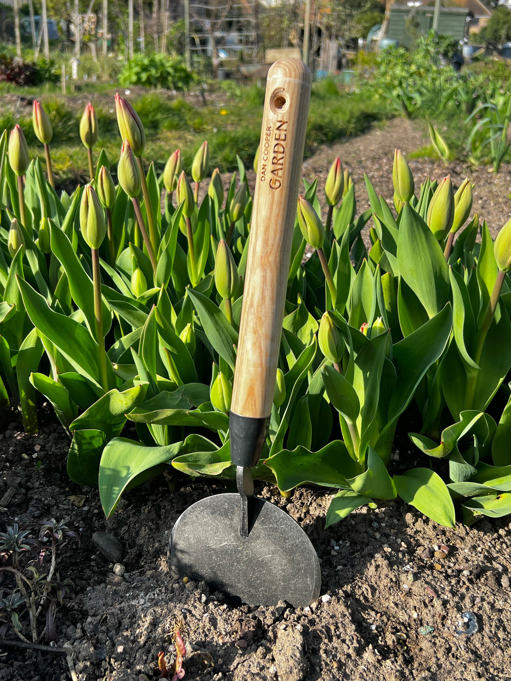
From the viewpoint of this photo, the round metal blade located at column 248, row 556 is 0.65 metres away.
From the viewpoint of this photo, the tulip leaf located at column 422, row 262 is 0.71 metres away.
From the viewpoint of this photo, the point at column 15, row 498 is 0.73 metres away.
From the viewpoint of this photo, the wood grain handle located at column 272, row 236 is 0.56 metres away.
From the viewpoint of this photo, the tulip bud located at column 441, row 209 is 0.72 metres away.
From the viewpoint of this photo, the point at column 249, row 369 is 0.58 metres away.
